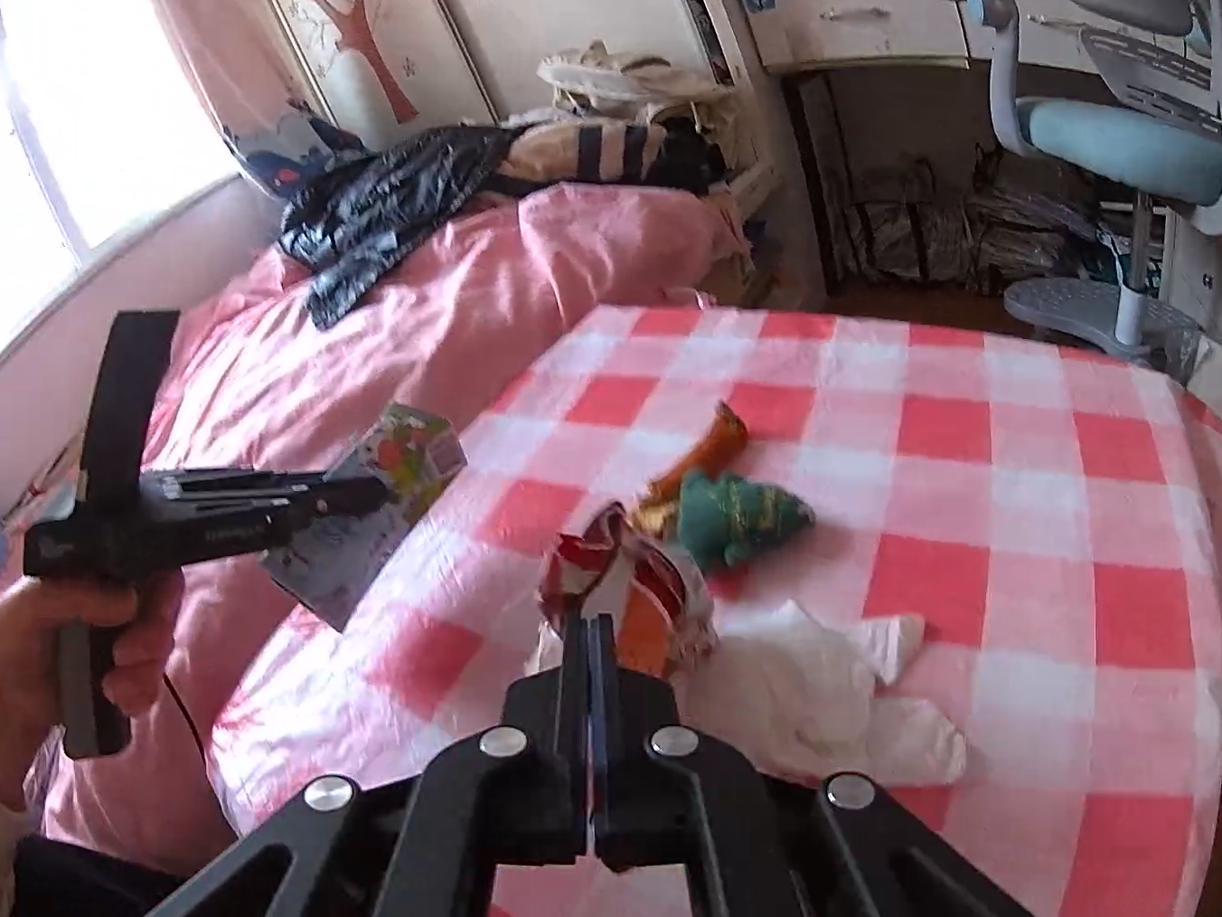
nearest pick (the pink cover seen at x=259, y=390, the green knitted toy): green knitted toy
the green knitted toy longest dimension (inches): 2
